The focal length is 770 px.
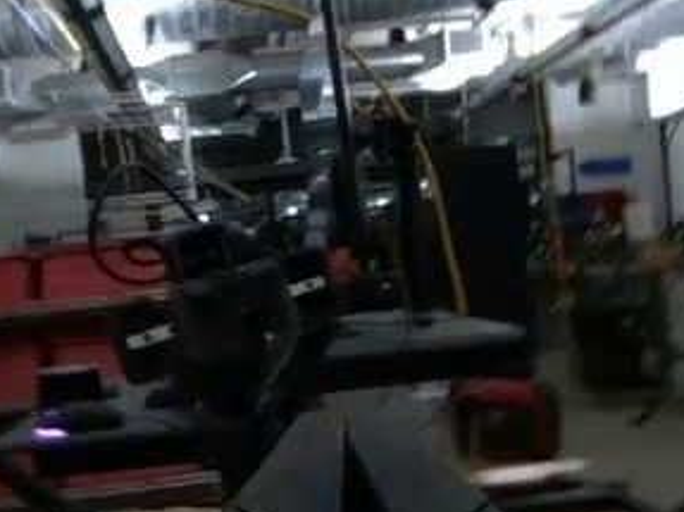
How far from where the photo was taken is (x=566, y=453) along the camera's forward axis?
12.973 feet

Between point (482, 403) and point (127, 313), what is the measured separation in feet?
11.235

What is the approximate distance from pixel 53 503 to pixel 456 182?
302.8 centimetres

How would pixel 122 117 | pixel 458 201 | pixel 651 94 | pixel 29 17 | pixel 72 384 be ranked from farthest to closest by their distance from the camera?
pixel 651 94, pixel 122 117, pixel 29 17, pixel 458 201, pixel 72 384

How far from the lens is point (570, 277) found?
16.859 ft

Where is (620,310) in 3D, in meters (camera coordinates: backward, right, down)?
(-4.904, 1.663, 0.342)

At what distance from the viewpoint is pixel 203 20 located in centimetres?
519.0

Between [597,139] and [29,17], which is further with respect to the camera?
[597,139]

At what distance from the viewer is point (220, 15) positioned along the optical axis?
17.013ft

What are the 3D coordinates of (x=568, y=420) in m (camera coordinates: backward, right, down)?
(-4.601, 1.288, 0.955)

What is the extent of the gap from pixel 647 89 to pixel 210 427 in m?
5.442

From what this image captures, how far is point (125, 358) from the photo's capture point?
1.820 ft

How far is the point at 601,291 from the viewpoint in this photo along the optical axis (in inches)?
198.29

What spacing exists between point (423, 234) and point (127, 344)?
0.961 metres

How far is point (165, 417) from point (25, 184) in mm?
4181

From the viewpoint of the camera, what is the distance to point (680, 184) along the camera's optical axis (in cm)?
539.1

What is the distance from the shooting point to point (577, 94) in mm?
5620

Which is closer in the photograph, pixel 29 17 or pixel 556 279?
pixel 29 17

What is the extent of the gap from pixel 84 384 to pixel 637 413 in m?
3.984

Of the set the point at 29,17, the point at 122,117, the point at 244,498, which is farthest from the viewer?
the point at 122,117

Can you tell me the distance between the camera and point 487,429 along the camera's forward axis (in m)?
3.794

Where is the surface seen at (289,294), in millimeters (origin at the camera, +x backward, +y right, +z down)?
(-573, -40, 29)

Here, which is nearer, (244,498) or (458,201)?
(244,498)
